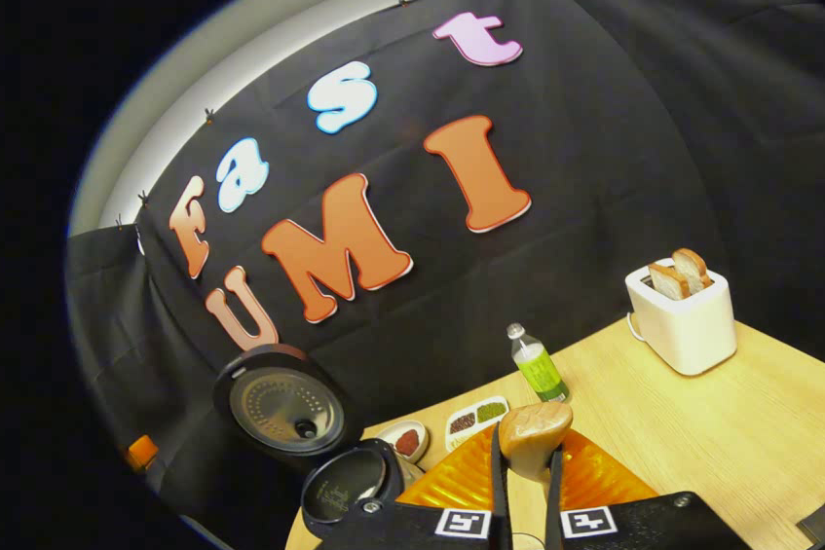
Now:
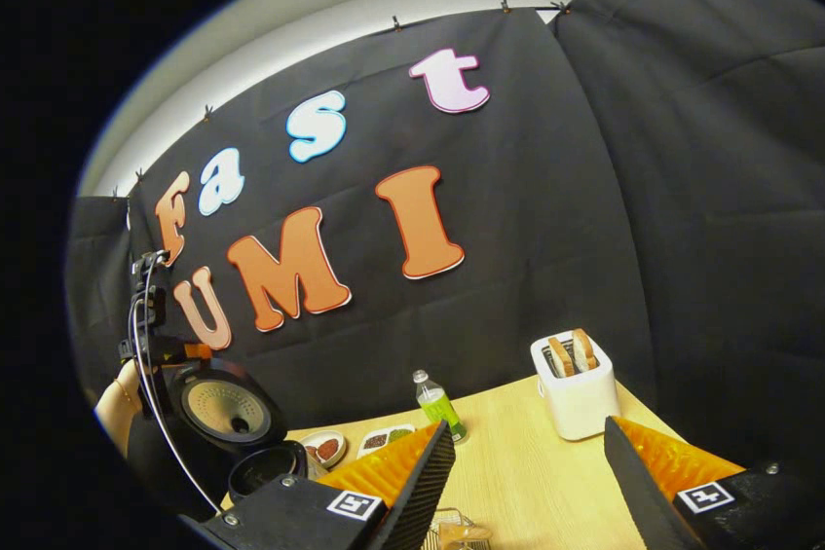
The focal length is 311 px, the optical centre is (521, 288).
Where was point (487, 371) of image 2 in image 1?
[571, 322]
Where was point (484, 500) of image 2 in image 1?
[617, 458]
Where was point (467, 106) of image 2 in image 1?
[502, 58]
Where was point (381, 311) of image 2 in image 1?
[446, 276]
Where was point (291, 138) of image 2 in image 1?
[316, 112]
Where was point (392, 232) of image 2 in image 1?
[449, 186]
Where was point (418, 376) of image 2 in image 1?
[513, 330]
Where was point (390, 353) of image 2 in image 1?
[461, 321]
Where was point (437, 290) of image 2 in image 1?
[505, 242]
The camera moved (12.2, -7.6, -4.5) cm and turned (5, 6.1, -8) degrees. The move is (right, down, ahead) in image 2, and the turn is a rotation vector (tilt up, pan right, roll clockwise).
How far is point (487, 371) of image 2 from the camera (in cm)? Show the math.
In image 1: (571, 322)
Lens distortion: too large to triangulate
Depth: about 86.7 cm
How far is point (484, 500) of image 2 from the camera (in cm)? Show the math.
In image 1: (617, 458)
Lens distortion: too large to triangulate
Depth: about 40.8 cm
